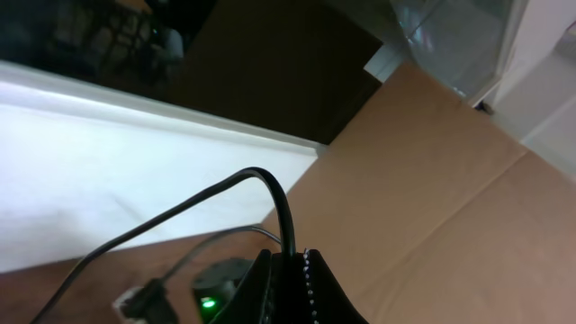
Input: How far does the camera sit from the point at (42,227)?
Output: 487 mm
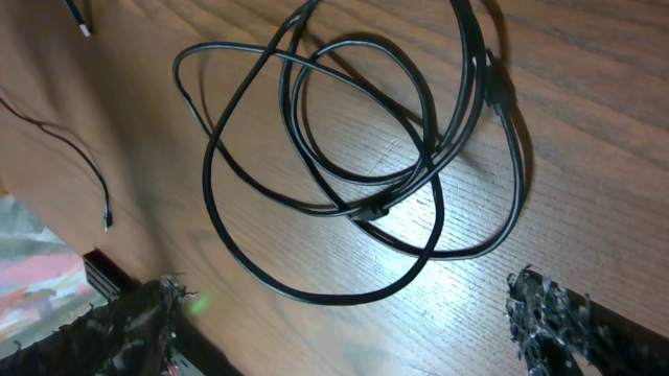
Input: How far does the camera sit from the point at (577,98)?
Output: 161 mm
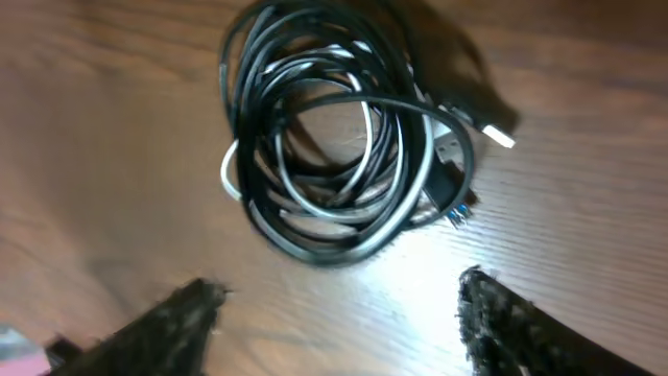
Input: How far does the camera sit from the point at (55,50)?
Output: 272 mm
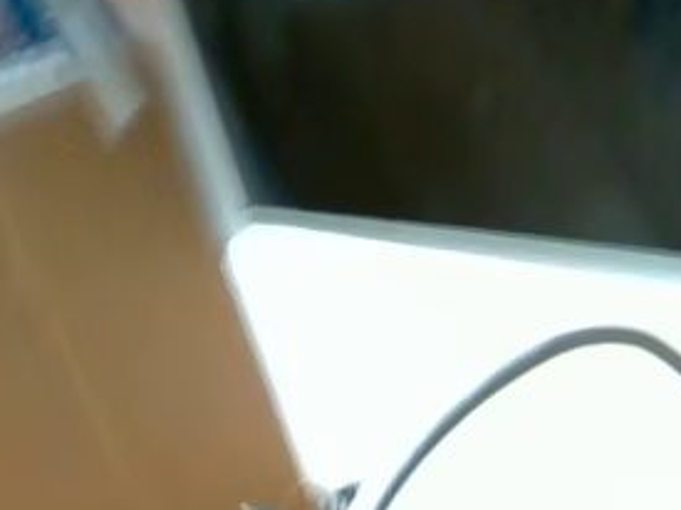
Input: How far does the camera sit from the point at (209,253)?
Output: 943 mm
